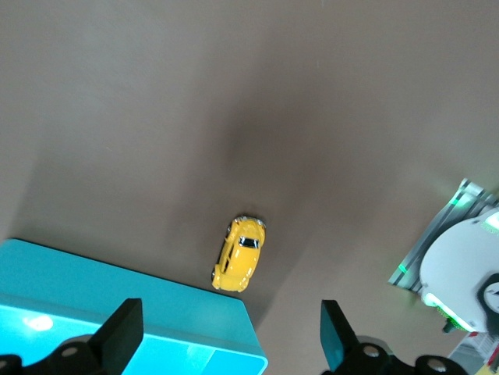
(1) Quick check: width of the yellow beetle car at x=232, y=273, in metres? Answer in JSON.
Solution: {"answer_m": 0.047}
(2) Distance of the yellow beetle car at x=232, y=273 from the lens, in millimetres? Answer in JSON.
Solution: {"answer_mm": 377}
